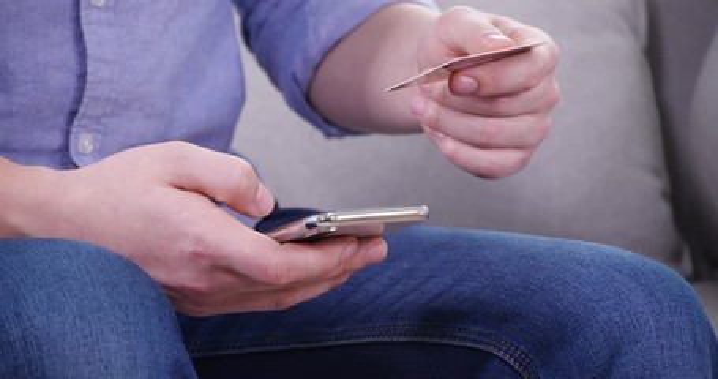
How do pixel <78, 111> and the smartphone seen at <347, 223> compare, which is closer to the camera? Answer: the smartphone seen at <347, 223>
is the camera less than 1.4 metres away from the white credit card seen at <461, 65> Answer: yes
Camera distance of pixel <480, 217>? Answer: 131.4 centimetres
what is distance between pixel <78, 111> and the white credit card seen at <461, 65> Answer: 21.2 centimetres
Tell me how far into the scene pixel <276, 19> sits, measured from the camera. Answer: 114.9 centimetres
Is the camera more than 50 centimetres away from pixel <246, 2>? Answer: yes
